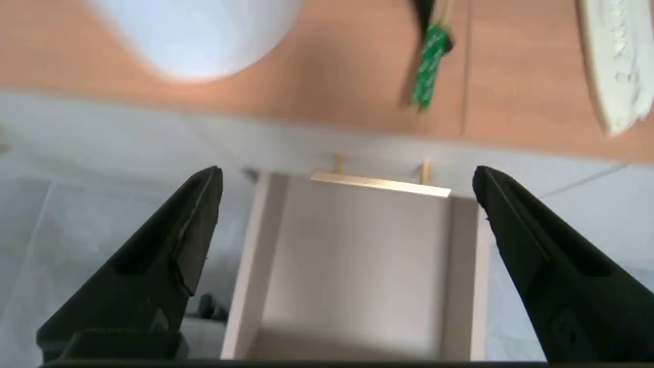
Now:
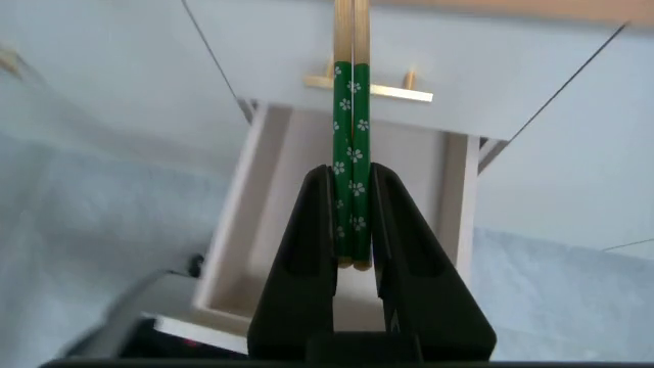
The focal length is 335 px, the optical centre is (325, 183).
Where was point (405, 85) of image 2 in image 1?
[420, 173]
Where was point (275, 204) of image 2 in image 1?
[284, 252]
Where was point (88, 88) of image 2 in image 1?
[80, 155]
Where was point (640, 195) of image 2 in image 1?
[651, 238]
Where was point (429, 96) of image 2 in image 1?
[447, 191]
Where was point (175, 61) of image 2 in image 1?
[173, 149]
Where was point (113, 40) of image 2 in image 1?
[106, 135]
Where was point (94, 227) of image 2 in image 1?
[99, 257]
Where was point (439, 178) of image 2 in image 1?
[448, 216]
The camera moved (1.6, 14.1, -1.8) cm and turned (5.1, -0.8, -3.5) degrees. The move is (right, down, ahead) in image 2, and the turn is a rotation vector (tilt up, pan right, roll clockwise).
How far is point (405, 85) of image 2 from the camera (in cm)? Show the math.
In image 1: (420, 173)
Lens distortion: small
With the camera's turn undone = (420, 173) rotated by (-5.1, 0.8, 3.5) degrees = (425, 209)
Shift in y = 209 - 85 = 124 px
Pixels from centre = 209 - 183 = 26 px
Depth = (focal length * move down - pixels from centre * move ahead) / shift = (335 * 14.1 - 26 * (-1.8)) / 124 = (4723.5 - (-46.8)) / 124 = 4770.3 / 124 = 38.5 cm
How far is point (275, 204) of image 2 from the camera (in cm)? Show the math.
In image 1: (284, 252)
Lens distortion: small
With the camera's turn undone = (284, 252) rotated by (-5.1, 0.8, 3.5) degrees = (283, 281)
Shift in y = 281 - 204 = 77 px
Pixels from centre = 281 - 183 = 98 px
Depth = (focal length * move down - pixels from centre * move ahead) / shift = (335 * 14.1 - 98 * (-1.8)) / 77 = (4723.5 - (-176.4)) / 77 = 4899.9 / 77 = 63.6 cm
